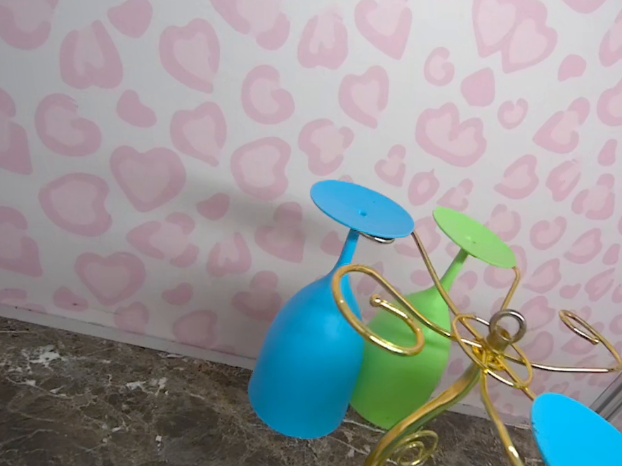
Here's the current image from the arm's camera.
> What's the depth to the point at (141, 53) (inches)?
18.8 inches
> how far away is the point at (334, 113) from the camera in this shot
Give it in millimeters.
532 millimeters
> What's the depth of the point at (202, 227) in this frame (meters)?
0.575 meters
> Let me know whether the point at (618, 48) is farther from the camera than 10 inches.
Yep
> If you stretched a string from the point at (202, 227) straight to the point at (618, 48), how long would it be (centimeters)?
54.3 centimeters
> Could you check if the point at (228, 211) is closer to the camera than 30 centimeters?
Nope
